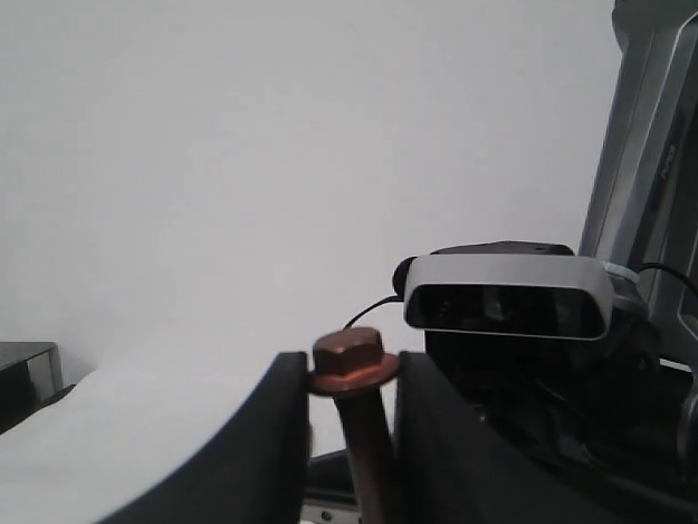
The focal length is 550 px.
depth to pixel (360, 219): 74 cm
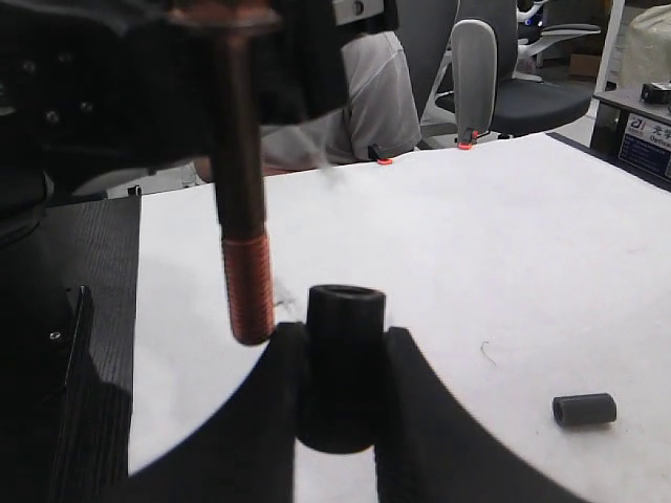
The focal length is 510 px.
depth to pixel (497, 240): 52 cm
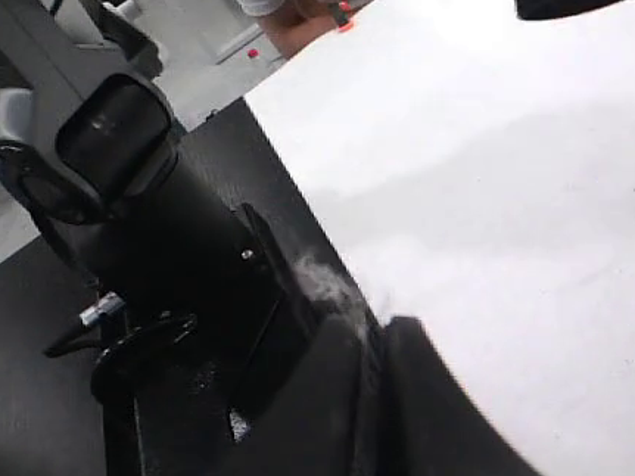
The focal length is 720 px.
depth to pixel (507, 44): 54 cm
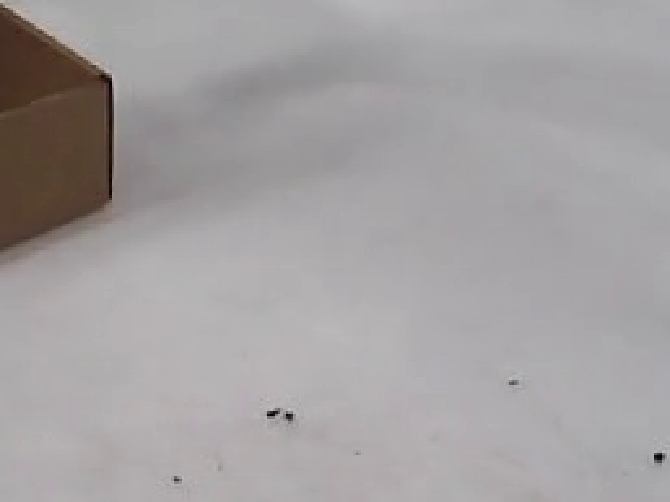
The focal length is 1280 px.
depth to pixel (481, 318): 42 cm
